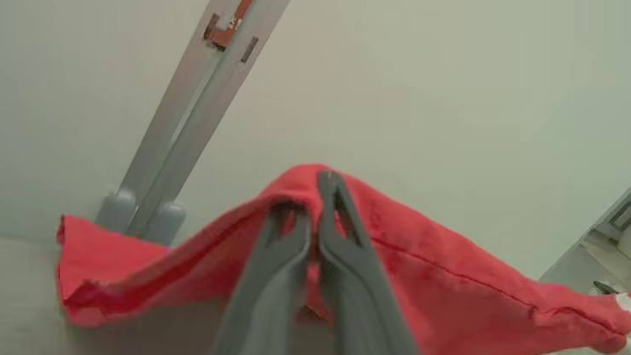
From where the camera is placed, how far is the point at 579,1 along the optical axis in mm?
634

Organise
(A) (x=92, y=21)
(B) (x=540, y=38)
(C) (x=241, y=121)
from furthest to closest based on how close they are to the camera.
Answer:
(B) (x=540, y=38) → (C) (x=241, y=121) → (A) (x=92, y=21)

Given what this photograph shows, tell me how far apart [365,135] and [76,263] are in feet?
1.49

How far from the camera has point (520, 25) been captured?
2.033 feet

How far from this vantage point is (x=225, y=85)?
51.7 centimetres

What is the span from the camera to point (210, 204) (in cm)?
61.6

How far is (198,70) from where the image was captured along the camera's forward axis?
1.620ft

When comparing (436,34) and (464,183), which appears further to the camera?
(464,183)

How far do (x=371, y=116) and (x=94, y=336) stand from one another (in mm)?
478

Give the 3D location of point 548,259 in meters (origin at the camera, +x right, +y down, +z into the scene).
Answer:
(0.581, 0.204, 1.067)

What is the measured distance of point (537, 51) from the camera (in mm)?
661

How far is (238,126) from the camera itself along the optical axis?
0.56 meters

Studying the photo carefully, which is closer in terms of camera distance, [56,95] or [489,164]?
[56,95]

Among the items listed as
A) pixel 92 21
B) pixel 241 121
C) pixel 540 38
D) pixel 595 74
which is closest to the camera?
pixel 92 21

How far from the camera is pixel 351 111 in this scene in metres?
0.60

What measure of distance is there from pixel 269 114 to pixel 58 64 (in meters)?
0.25

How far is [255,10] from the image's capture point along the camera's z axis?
1.568 feet

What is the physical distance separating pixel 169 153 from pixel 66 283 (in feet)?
1.06

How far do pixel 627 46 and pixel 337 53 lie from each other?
55.3cm

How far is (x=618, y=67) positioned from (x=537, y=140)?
0.613 feet

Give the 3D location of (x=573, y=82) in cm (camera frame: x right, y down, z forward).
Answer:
(44.7, -16.5, 73.1)

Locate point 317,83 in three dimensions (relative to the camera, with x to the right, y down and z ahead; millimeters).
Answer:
(3, -127, 559)

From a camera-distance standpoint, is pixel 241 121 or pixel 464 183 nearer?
pixel 241 121
